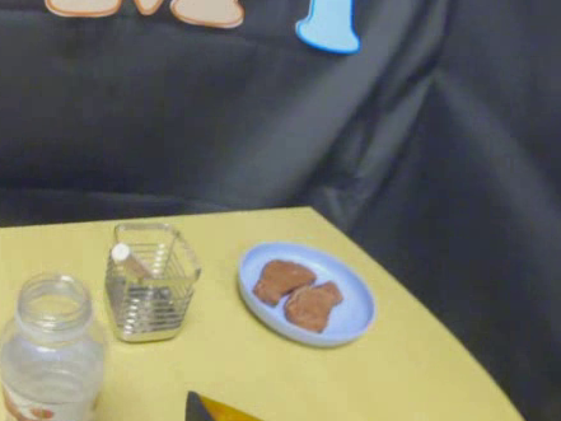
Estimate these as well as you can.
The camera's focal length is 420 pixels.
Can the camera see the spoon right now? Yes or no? no
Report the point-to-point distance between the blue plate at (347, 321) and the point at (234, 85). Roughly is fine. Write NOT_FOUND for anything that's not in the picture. Looks like 49 centimeters.
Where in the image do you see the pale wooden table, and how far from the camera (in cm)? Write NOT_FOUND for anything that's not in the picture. (415, 406), 42 centimeters
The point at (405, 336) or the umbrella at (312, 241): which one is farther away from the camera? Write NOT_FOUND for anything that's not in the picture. NOT_FOUND
